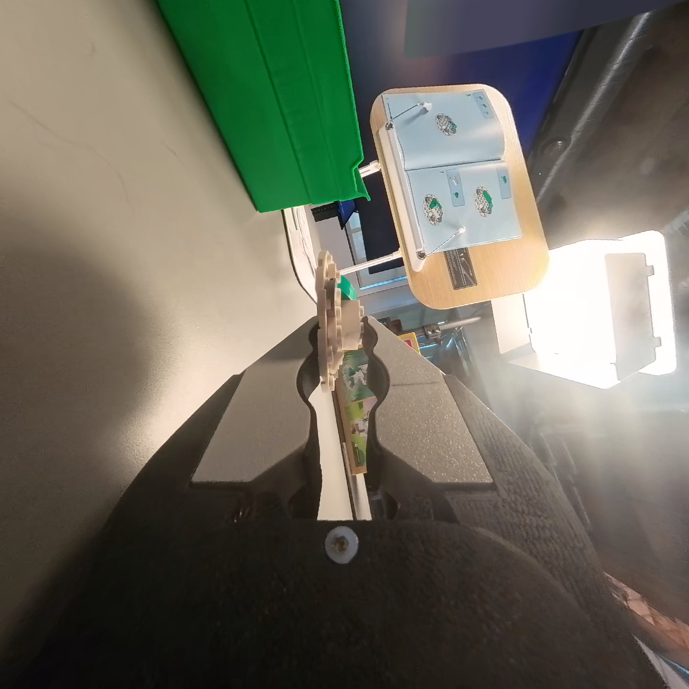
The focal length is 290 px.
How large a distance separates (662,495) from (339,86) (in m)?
4.26

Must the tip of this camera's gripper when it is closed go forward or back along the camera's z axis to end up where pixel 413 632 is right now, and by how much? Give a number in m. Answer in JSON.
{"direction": "back", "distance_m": 0.112}

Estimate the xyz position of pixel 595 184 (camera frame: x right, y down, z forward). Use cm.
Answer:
(230.9, -147.0, 265.9)

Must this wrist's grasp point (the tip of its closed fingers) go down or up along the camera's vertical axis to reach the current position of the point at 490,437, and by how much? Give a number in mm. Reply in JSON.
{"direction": "down", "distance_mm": 37}

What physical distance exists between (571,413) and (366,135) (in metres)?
3.78

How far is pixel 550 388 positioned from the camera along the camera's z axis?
370.6 cm

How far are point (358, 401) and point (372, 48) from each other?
51.34 inches

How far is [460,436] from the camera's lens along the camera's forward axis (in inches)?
2.93

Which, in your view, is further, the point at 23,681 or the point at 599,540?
the point at 599,540

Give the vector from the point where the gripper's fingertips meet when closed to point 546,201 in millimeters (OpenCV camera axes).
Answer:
(2144, -1505, 2916)

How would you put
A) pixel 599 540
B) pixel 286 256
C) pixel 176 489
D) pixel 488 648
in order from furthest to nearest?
1. pixel 599 540
2. pixel 286 256
3. pixel 176 489
4. pixel 488 648

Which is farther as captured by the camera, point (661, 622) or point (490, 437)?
point (661, 622)

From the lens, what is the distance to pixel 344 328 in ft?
0.41

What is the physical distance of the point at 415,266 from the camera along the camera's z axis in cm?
40.5

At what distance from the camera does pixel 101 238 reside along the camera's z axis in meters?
0.10

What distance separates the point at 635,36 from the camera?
1763mm

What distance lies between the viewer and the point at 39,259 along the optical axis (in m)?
0.07

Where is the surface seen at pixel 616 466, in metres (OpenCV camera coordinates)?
(2.997, 1.342, 3.183)

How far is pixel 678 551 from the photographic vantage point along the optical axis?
8.872ft

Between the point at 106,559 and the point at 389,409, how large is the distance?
0.07 meters

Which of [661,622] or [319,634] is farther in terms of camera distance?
[661,622]

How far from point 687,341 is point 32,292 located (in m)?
3.20

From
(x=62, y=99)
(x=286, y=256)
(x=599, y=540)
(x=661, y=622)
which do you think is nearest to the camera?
(x=62, y=99)

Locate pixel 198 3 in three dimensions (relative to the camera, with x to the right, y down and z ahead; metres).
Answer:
(-0.082, -0.192, 0.163)

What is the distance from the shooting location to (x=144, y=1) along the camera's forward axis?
15.5cm

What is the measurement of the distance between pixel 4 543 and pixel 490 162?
57.7cm

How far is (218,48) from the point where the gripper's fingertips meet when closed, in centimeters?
18.8
